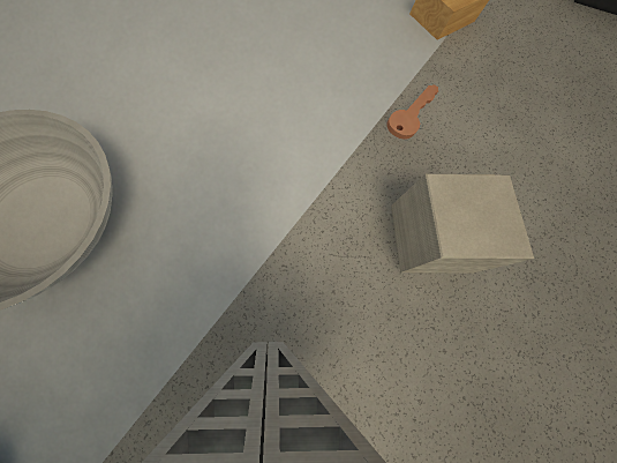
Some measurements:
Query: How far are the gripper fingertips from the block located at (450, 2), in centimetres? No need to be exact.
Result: ~24 cm.
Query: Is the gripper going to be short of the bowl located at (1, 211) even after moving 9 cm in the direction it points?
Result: No.
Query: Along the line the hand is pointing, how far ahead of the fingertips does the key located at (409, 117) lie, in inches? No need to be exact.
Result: ~3 in.
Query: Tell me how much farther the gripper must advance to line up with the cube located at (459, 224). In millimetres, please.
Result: ~16 mm.
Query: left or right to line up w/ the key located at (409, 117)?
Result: Right.
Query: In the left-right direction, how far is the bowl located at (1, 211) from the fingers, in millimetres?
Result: 140 mm to the left.
